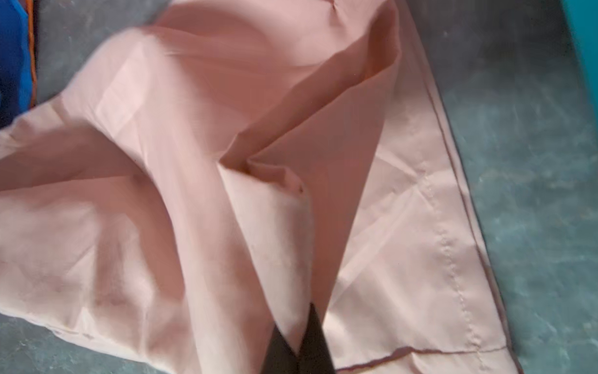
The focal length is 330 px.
(1) Between the spot at x=409, y=110 and the spot at x=121, y=30, which is at greater depth?
Solution: The spot at x=121, y=30
(2) Between the spot at x=596, y=355 and the spot at x=101, y=92, which is at greater depth?
Solution: The spot at x=101, y=92
(3) Between the spot at x=276, y=335 and the spot at x=453, y=54, which is at greater depth?
Solution: The spot at x=453, y=54
(4) What's the length of the vector from the spot at x=409, y=110 to the spot at x=101, y=92?
Solution: 10 inches
(5) distance from camera to the spot at x=337, y=303?
Solution: 9 inches
(6) For the log: distance between the spot at x=337, y=303 and the spot at x=121, y=30?
Solution: 14 inches
(7) Can you measure the spot at x=453, y=54 to the spot at x=596, y=355?
Solution: 7 inches
